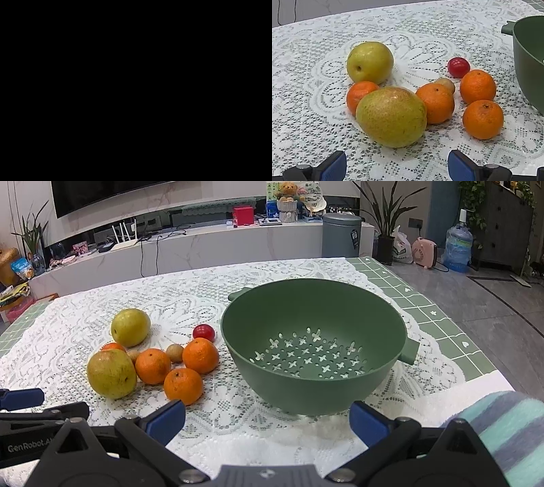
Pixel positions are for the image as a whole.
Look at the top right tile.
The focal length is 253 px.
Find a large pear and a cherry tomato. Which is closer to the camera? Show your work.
Large pear: at (392, 117), depth ≈ 22.4 cm
Cherry tomato: at (458, 67), depth ≈ 33.6 cm
Comparison: 22.4 < 33.6
Closer to the camera: large pear
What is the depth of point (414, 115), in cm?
22.8
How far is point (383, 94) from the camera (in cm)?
23.6
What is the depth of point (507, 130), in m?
0.265
